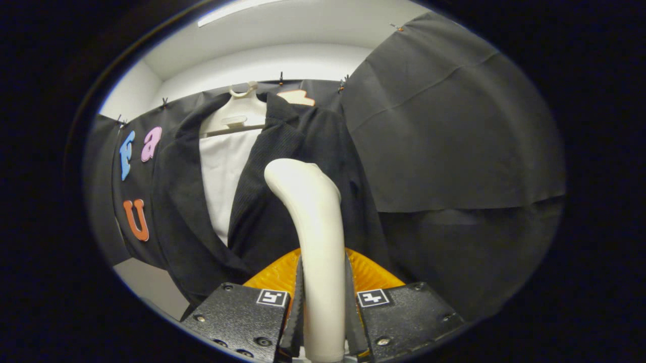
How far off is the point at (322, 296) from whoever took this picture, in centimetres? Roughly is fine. About 8 cm from the camera.
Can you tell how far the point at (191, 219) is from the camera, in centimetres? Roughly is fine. Close to 15 cm.
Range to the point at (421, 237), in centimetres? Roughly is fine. About 40 cm from the camera.
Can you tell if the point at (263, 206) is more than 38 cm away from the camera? No
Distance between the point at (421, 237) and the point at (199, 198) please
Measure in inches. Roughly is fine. Around 21 in.
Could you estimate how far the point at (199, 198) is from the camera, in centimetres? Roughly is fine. Its depth is about 17 cm.
